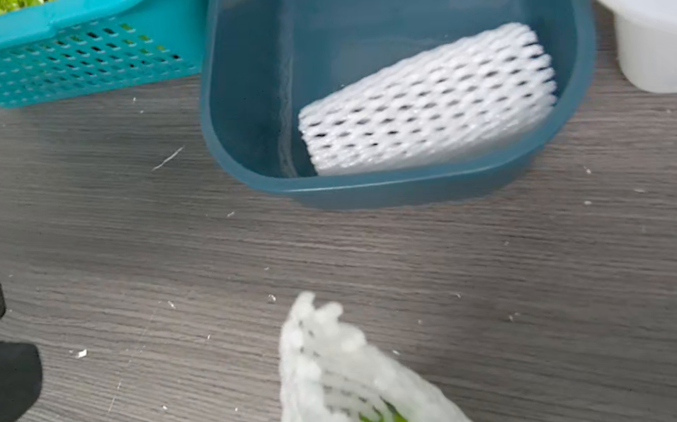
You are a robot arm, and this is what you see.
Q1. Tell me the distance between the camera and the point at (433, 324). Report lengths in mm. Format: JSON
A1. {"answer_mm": 221}

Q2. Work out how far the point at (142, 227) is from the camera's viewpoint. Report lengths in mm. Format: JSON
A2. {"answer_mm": 292}

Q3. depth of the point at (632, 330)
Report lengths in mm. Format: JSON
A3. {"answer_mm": 195}

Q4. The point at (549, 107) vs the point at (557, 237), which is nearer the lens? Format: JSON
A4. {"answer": "point at (549, 107)"}

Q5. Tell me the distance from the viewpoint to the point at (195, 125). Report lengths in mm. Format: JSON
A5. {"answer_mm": 301}

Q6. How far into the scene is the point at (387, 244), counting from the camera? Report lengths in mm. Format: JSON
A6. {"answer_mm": 239}

